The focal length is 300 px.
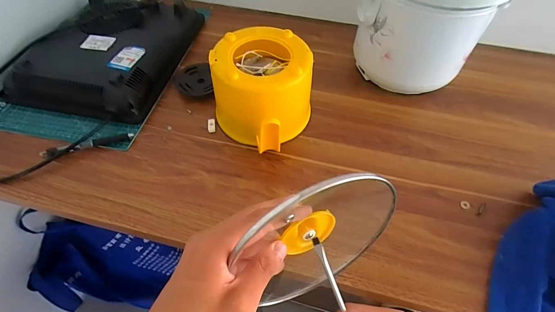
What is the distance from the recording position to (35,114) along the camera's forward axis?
527mm

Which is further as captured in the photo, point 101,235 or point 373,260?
point 101,235

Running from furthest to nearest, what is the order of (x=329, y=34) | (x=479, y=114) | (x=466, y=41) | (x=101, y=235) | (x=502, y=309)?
(x=101, y=235) > (x=329, y=34) > (x=479, y=114) > (x=466, y=41) > (x=502, y=309)

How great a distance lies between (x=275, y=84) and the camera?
0.416m

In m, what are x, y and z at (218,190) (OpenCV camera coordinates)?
(-0.089, 0.052, 0.444)

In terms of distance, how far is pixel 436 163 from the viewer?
0.476 meters

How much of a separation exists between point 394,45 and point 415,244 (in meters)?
0.323

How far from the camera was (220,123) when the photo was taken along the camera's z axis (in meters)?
0.515

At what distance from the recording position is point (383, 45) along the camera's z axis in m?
0.510

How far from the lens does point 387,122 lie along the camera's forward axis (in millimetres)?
532

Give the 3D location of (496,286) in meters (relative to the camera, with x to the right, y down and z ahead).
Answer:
(0.268, 0.160, 0.361)

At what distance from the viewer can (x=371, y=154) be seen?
0.494 meters

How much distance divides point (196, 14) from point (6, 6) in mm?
341

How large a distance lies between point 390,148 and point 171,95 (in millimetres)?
412

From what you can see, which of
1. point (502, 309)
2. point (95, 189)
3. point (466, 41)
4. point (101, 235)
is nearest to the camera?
point (502, 309)

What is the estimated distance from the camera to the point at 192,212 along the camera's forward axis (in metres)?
0.426

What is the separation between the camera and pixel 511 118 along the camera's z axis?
1.817 feet

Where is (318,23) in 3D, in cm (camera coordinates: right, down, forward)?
(10.2, -33.4, 74.2)

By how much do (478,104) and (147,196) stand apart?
62.2 cm

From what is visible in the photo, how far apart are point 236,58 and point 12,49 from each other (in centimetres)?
47.1

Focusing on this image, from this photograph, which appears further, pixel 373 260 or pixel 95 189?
pixel 95 189

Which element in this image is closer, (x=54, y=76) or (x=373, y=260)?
(x=373, y=260)

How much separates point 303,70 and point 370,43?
18.3 cm
